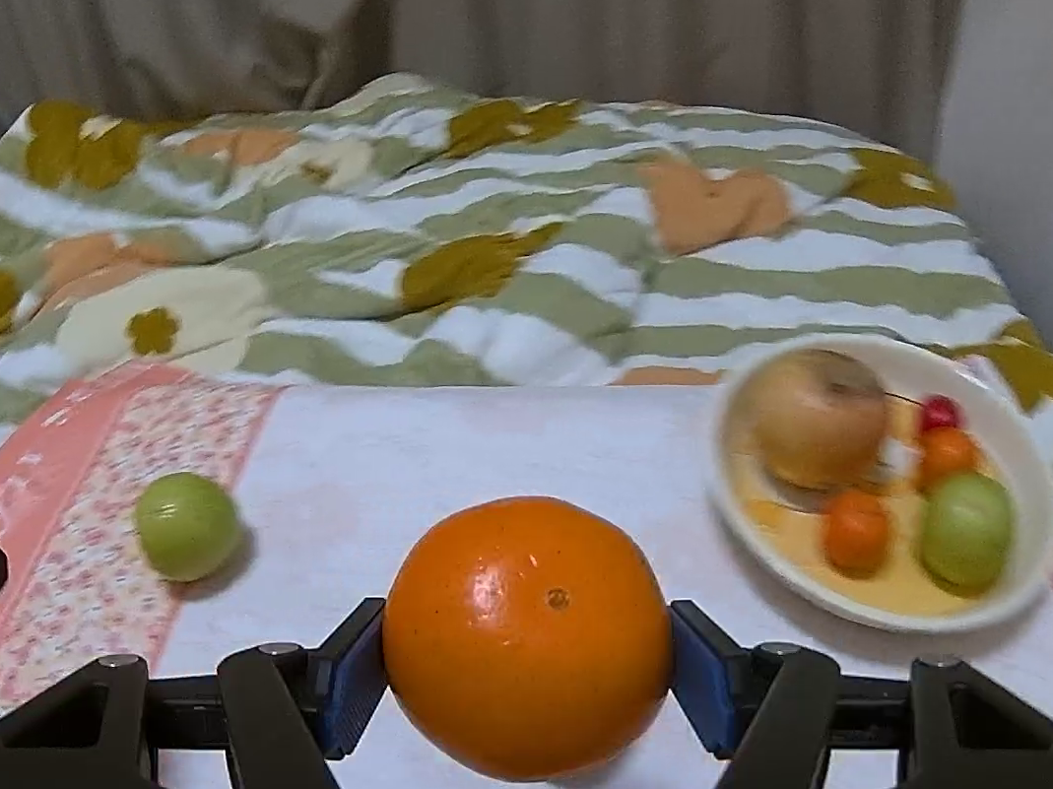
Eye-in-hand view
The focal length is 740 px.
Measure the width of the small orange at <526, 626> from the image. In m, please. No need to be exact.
About 0.05 meters
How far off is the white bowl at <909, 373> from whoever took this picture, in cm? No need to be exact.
About 39 centimeters
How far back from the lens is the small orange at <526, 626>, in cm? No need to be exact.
About 12 centimeters
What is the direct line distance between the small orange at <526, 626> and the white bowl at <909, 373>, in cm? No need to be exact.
About 37 centimeters
